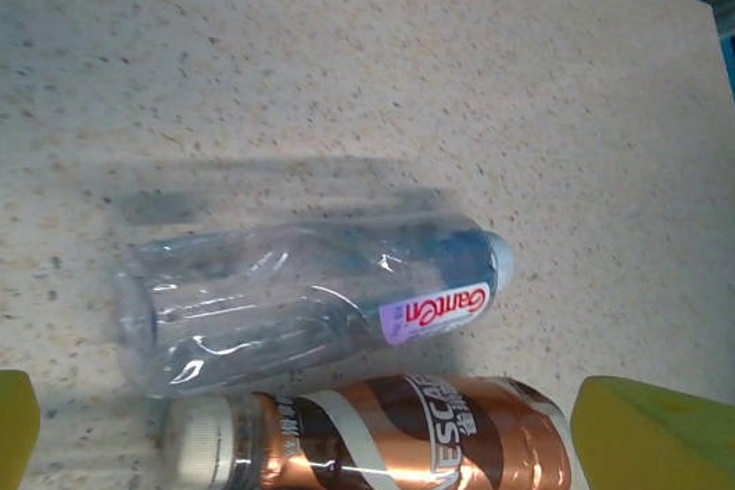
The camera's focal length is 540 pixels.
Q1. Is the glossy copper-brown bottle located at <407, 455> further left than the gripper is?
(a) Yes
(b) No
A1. (b)

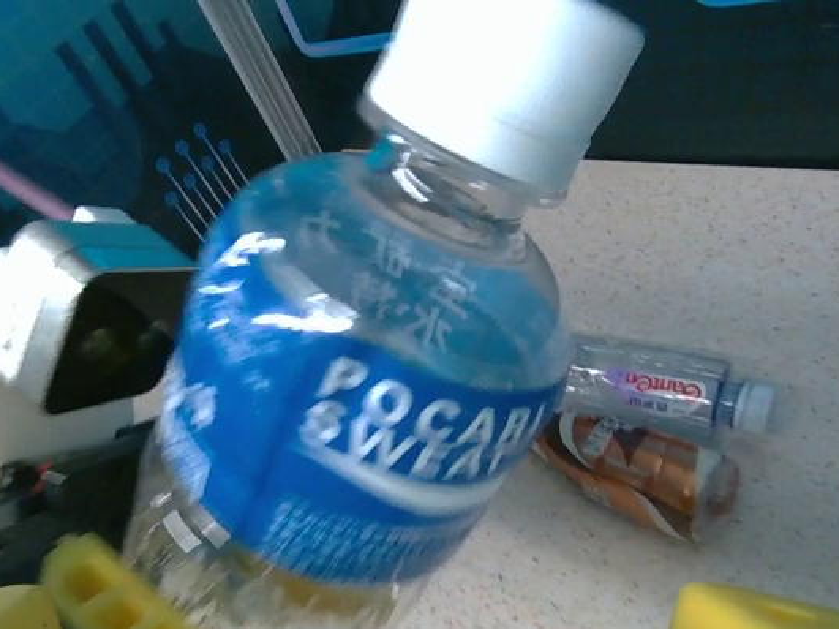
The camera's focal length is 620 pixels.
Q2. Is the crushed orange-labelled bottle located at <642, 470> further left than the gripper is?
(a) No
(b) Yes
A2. (a)

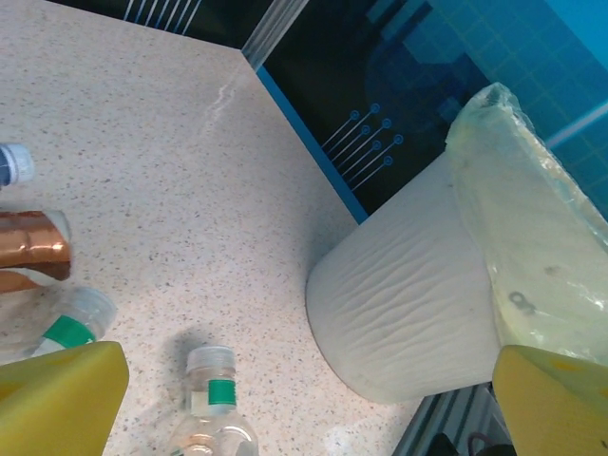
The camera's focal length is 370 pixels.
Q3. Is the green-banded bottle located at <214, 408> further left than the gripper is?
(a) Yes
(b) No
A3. (a)

